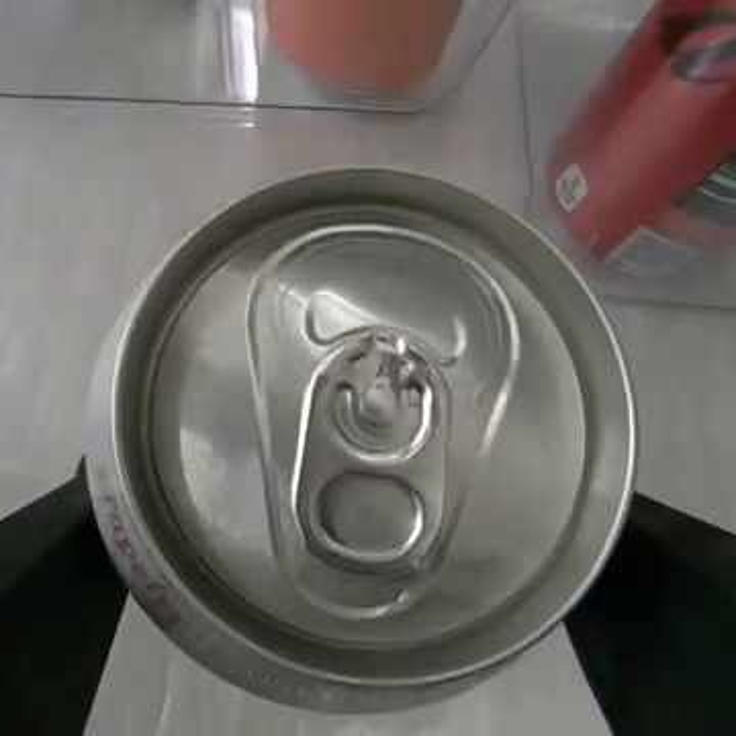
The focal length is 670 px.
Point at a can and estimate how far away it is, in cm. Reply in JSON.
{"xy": [362, 416], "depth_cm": 7.4}
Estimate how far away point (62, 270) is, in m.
0.211
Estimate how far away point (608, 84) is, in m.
0.202
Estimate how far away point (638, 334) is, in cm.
21.9
